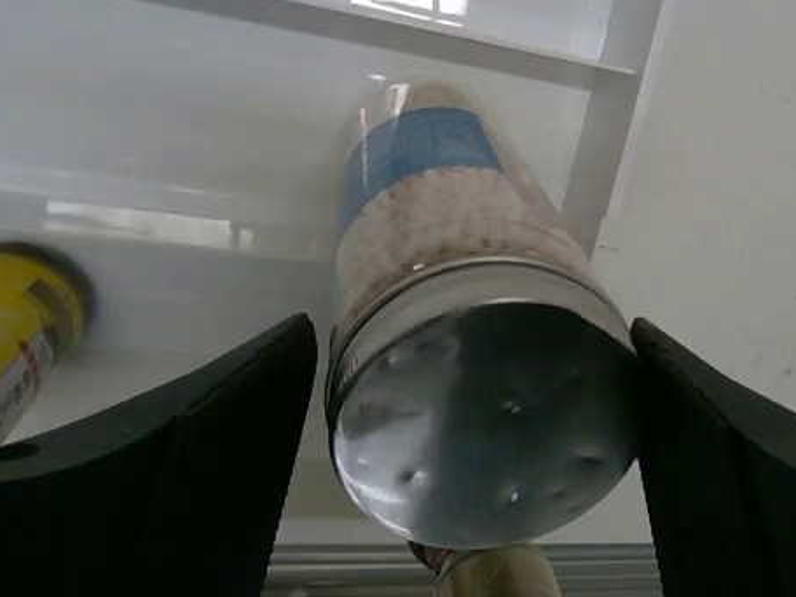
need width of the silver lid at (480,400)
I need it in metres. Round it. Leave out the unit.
0.05
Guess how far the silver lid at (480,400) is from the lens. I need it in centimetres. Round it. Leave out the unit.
11
